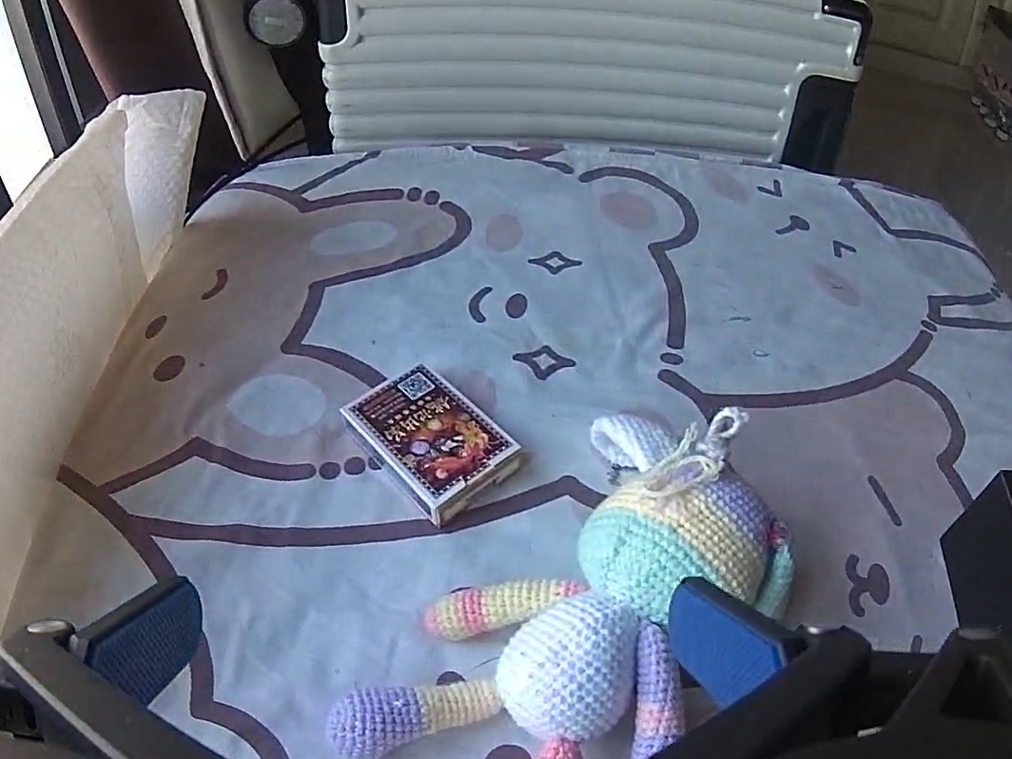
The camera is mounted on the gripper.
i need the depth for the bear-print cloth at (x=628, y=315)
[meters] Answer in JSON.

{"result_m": 0.459}

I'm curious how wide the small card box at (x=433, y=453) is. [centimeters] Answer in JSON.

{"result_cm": 6.1}

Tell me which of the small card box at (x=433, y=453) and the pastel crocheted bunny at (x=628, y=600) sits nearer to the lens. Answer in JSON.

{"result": "pastel crocheted bunny"}

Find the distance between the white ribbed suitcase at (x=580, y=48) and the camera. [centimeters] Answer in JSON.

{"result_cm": 54.2}

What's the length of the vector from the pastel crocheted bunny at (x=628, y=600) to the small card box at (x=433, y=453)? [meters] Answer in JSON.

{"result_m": 0.134}

